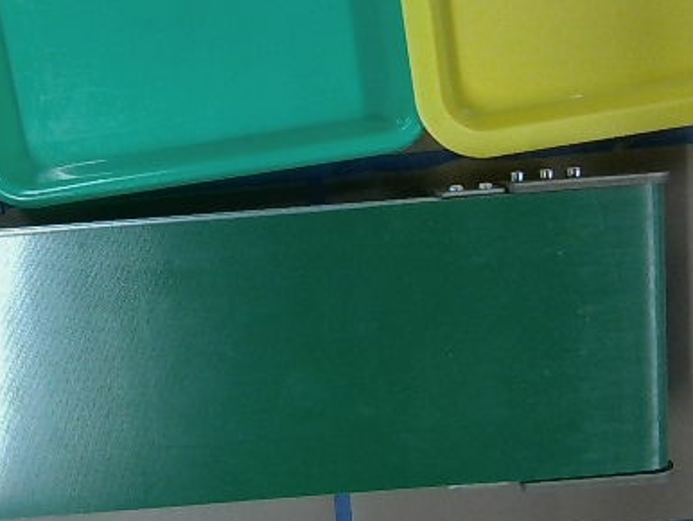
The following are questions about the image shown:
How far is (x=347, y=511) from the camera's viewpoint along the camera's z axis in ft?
1.665

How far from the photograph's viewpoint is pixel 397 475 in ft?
1.407

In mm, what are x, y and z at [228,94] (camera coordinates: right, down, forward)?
(-66, -93, 467)

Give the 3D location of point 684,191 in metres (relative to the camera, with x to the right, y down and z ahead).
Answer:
(0.194, -0.040, 0.483)

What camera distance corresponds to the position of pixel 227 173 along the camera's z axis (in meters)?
0.451

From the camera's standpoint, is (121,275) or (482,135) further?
(482,135)

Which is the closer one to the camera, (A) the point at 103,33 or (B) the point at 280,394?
(B) the point at 280,394

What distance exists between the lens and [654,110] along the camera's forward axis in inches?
17.58

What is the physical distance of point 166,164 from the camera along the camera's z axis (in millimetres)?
457

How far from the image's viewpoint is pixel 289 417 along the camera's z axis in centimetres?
42.4

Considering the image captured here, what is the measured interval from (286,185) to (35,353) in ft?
0.535

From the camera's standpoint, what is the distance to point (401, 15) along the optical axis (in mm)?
460

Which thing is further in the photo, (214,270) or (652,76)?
(652,76)

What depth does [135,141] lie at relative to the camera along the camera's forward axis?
47.0 centimetres

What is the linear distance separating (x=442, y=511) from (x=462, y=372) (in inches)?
5.09

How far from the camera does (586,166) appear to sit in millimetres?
480

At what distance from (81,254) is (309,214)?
0.114 metres

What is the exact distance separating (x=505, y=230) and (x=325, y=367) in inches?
4.41

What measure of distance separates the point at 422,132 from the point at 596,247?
11.1 centimetres

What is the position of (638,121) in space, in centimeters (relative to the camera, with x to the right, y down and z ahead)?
(15.5, -7.4, 44.7)

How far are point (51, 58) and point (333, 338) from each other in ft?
0.732
